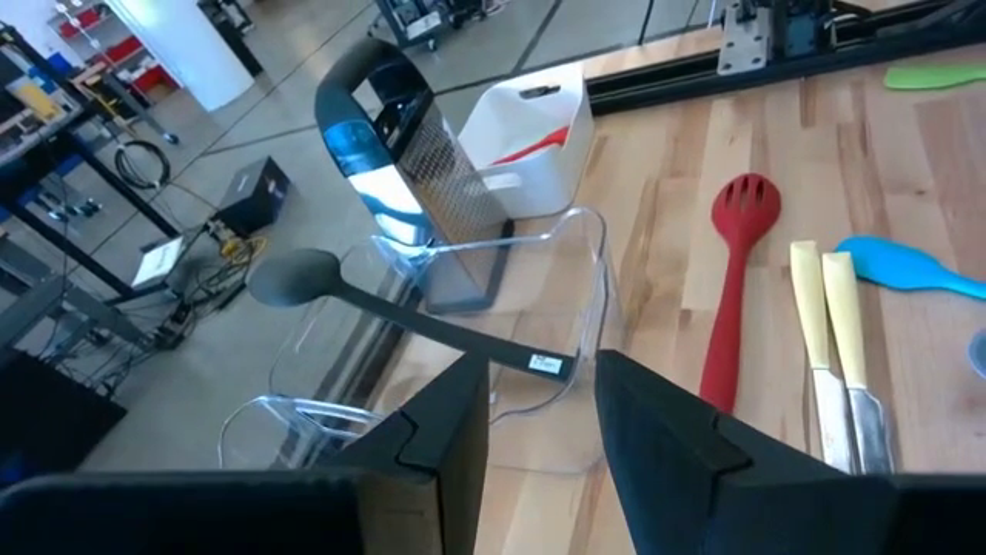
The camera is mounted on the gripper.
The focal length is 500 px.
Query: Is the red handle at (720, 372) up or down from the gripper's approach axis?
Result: Down.
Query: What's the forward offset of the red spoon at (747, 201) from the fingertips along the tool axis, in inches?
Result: Roughly 13.3 inches.
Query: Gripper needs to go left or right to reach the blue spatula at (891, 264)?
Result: Right.
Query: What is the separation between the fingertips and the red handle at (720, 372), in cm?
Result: Roughly 27.6 centimetres.
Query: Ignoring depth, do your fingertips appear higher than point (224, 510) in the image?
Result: Yes.
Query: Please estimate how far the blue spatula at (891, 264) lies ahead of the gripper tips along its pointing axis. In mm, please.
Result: Roughly 233 millimetres.
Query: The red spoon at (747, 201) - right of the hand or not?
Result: Yes.
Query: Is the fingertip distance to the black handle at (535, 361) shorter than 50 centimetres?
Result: Yes.
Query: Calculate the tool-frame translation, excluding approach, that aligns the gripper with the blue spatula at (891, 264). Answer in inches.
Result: 10.4 inches right and 2.0 inches down.
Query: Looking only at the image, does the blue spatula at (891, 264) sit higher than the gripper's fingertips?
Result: Yes.
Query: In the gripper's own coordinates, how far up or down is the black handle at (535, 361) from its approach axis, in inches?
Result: 5.4 inches down.
